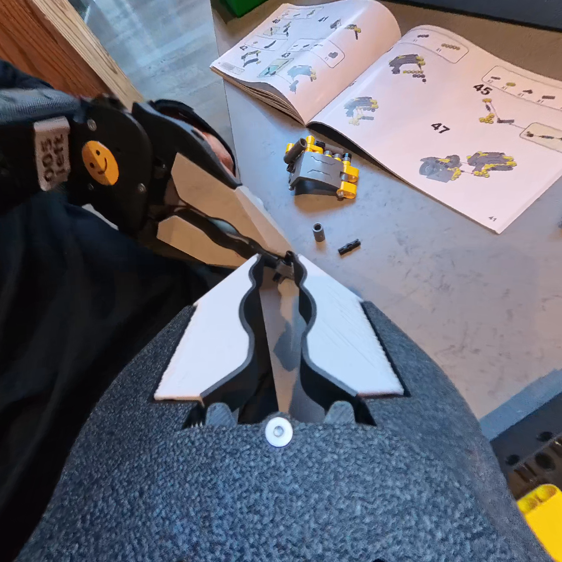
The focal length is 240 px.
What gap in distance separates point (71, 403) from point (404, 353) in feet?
0.63

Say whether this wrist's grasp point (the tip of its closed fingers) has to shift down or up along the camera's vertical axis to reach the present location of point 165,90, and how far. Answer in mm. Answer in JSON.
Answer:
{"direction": "up", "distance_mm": 1301}

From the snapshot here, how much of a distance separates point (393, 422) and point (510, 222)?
167 mm

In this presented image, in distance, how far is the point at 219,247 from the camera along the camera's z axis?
0.17m

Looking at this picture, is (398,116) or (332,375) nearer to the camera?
(332,375)

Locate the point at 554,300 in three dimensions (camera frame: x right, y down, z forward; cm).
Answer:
(15.2, 1.1, 13.1)

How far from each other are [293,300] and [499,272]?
0.13 metres

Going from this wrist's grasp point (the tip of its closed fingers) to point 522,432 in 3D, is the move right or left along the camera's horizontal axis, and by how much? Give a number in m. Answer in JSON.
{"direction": "right", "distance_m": 0.108}

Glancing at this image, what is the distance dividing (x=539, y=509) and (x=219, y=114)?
67.76 inches

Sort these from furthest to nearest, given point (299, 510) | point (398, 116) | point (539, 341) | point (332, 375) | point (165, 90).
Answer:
point (165, 90), point (398, 116), point (539, 341), point (332, 375), point (299, 510)

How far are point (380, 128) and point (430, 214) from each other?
8.4 cm

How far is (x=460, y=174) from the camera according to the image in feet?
0.55

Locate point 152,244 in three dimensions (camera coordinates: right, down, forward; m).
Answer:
(-0.097, -0.027, 0.178)

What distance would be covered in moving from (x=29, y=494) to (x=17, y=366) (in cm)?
7.3

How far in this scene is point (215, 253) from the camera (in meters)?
0.17

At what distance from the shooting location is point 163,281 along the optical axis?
0.762 ft

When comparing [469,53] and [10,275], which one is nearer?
[10,275]

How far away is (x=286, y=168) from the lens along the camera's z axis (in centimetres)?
21.6

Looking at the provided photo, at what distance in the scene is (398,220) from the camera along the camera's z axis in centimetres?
17.1

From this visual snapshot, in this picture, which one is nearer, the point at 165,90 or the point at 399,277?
the point at 399,277

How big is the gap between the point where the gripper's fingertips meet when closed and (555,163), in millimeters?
191

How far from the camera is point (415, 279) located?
0.15m

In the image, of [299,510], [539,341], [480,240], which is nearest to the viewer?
[299,510]

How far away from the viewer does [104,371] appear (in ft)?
0.55

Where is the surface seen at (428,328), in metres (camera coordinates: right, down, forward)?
(0.090, 0.029, 0.143)

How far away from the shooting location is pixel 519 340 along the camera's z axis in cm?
13.0

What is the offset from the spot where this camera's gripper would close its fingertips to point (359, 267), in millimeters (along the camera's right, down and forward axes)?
(56, 5, 15)
